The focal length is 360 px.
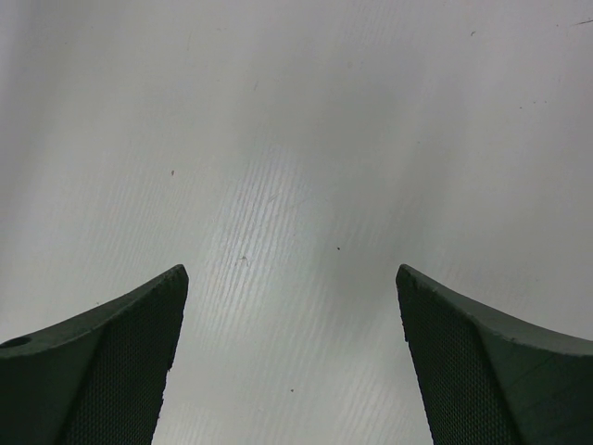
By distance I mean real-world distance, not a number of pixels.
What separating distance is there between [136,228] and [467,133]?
0.24m

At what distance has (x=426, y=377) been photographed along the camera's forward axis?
11.5cm

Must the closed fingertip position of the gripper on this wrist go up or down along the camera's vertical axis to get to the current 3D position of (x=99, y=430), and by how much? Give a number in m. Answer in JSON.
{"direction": "down", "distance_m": 0.027}

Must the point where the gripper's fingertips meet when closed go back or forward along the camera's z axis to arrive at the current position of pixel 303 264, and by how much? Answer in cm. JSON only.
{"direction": "forward", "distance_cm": 9.8}

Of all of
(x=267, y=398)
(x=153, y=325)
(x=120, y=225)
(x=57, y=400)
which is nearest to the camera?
(x=57, y=400)

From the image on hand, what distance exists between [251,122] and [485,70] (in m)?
0.15

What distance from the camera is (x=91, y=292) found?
0.929ft

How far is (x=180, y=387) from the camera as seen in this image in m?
0.27

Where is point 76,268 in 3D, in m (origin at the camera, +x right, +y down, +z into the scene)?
(-0.174, 0.036, 0.286)

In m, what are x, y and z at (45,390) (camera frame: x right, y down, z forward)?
(-0.045, 0.030, 0.065)

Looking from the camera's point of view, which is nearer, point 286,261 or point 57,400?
point 57,400

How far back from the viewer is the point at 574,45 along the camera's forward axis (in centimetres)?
21.1

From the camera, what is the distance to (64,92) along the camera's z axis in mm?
286

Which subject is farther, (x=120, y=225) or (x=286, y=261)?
(x=120, y=225)

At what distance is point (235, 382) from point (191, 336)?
47mm

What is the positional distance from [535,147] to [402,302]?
149 mm

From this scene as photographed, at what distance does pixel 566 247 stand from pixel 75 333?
0.25m

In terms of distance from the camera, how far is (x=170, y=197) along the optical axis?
26.8 centimetres

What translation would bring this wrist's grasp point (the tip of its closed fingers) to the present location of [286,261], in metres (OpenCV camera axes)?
(-0.004, 0.006, 0.101)

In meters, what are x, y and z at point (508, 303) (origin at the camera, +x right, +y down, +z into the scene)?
(0.131, 0.049, 0.221)

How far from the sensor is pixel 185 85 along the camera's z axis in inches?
10.39

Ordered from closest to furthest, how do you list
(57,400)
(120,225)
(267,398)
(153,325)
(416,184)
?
(57,400) → (153,325) → (416,184) → (267,398) → (120,225)

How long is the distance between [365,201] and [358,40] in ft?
0.35

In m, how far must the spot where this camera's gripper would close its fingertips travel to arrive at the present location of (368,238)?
0.10

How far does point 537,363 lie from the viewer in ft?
0.20

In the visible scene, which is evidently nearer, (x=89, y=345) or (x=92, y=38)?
(x=89, y=345)

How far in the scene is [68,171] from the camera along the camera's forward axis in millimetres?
286
